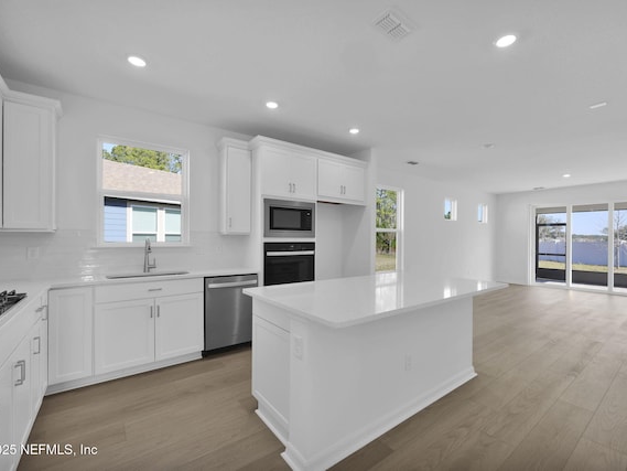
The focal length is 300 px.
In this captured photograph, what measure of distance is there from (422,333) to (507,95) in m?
2.33

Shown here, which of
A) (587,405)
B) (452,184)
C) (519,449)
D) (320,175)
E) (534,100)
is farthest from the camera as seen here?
(452,184)

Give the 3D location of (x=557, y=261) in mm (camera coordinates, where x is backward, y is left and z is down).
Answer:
(-7665, -6426, 696)

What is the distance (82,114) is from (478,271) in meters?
8.72

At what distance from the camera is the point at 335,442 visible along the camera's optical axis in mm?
1779

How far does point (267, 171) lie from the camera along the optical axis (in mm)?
3672

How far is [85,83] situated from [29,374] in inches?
94.0

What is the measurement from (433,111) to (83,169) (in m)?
3.64

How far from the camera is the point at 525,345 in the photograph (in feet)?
11.6

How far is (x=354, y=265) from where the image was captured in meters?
4.71

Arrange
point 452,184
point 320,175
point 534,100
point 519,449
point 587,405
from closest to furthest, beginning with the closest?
point 519,449 < point 587,405 < point 534,100 < point 320,175 < point 452,184

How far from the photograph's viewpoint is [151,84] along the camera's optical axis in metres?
2.79

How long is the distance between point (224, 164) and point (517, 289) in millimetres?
7513

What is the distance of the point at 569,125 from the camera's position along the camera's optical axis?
11.1 ft

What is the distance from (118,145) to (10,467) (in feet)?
9.15

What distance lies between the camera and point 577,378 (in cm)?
270

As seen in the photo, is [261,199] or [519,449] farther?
[261,199]

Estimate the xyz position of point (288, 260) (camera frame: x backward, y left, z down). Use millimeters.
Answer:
(-3871, 313, 322)

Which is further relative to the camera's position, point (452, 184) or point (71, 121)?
point (452, 184)

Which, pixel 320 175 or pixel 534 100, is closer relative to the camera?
pixel 534 100

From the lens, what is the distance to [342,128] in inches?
148

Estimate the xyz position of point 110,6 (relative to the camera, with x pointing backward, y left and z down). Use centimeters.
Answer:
(-186, 120, -136)

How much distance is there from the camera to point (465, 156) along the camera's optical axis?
482 centimetres
